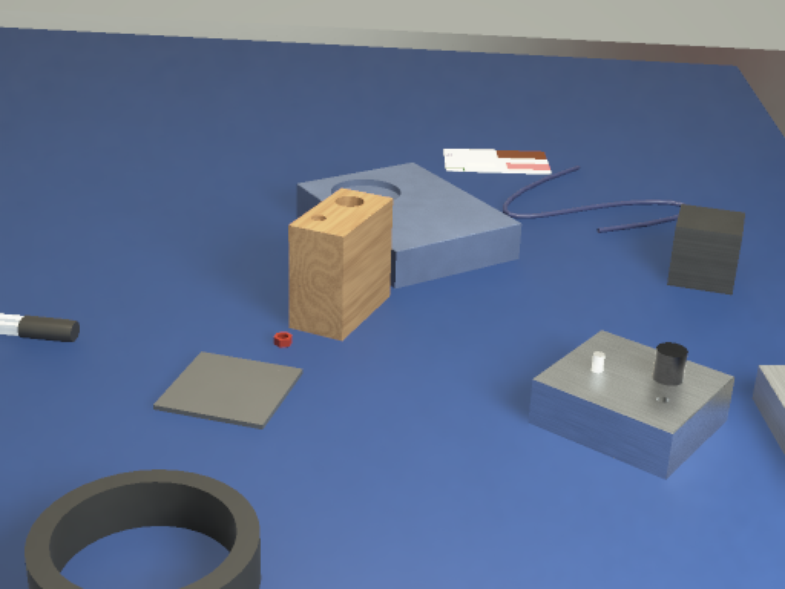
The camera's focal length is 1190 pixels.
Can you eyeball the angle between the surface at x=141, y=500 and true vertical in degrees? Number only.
0
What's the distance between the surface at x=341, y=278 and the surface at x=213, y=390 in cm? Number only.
10.0
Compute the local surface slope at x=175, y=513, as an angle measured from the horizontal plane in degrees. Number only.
90
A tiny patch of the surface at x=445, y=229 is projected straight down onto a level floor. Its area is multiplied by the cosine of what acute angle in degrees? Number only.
0
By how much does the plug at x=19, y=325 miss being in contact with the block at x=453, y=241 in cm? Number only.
19.5
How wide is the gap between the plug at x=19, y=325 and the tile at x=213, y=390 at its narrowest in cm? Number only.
7.5
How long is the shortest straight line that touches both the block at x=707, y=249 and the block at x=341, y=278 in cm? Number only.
18.5
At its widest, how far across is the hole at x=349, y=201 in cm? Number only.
1.8
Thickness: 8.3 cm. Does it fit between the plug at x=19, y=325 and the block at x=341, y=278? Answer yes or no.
Yes
